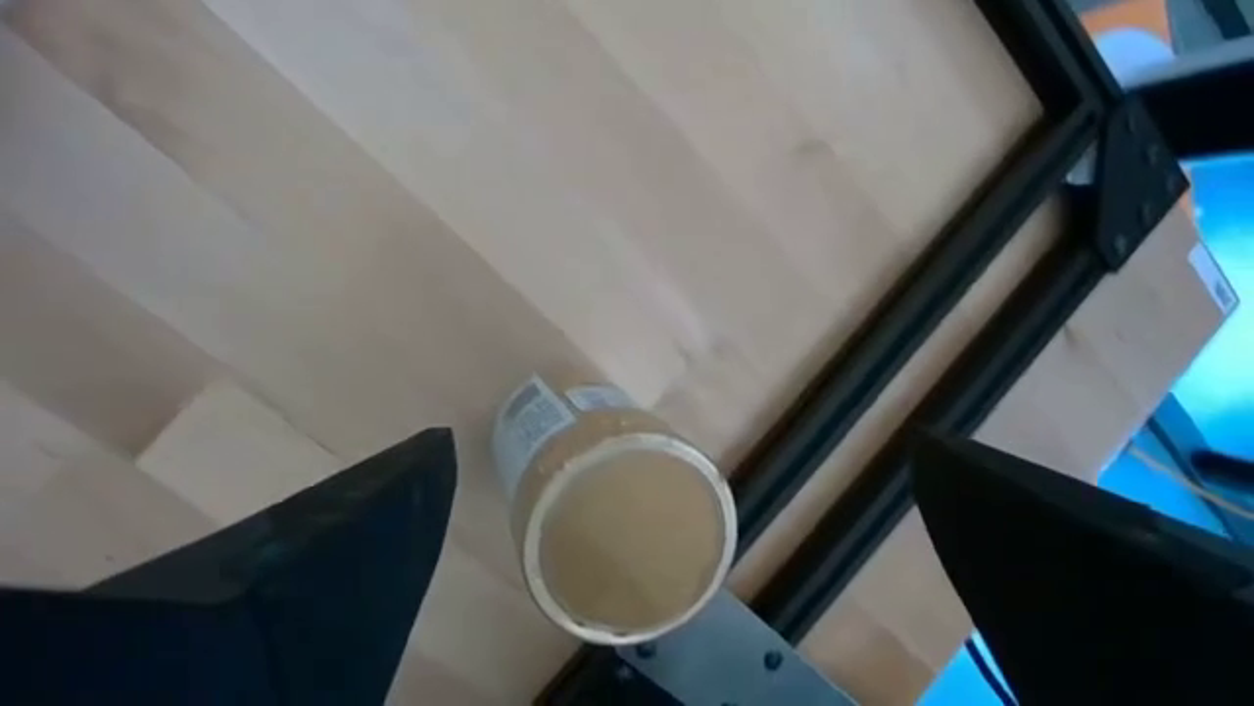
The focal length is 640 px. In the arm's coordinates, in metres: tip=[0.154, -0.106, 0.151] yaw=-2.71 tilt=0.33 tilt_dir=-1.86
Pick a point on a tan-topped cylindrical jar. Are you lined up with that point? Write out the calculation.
Tan-topped cylindrical jar: pixel (620, 497)
Going straight down, the gripper lands at: (565, 351)
Error right in the picture ≈ 0.000 m
Error up in the picture ≈ -0.025 m
Picture right, in the arm's axes = (cos(yaw), sin(yaw)) = (cos(-2.71), sin(-2.71)) = (-0.908, -0.418)
Picture up, in the arm's axes = (-sin(yaw), cos(yaw)) = (0.418, -0.908)
Move = error right * picture right + error up * picture up = 0.000 * (-0.908, -0.418) + (-0.025) * (0.418, -0.908) = (-0.010, 0.023) m
Goal = tip + move = (0.154, -0.106) + (-0.010, 0.023) = (0.144, -0.083) m
Distance to move = sqrt((-0.010)^2 + 0.023^2) = 0.025 m
Lined up (within 0.02 m)? 0.025 >= 0.02, so no
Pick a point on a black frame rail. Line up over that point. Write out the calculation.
Black frame rail: pixel (1094, 118)
Going straight down, the gripper lands at: (565, 351)
Error right in the picture ≈ 0.252 m
Error up in the picture ≈ 0.107 m
Picture right, in the arm's axes = (cos(yaw), sin(yaw)) = (cos(-2.71), sin(-2.71)) = (-0.908, -0.418)
Picture up, in the arm's axes = (-sin(yaw), cos(yaw)) = (0.418, -0.908)
Move = error right * picture right + error up * picture up = 0.252 * (-0.908, -0.418) + 0.107 * (0.418, -0.908) = (-0.184, -0.202) m
Goal = tip + move = (0.154, -0.106) + (-0.184, -0.202) = (-0.030, -0.308) m
Distance to move = sqrt((-0.184)^2 + (-0.202)^2) = 0.273 m
Already lined up (within 0.02 m)? 0.273 >= 0.02, so no
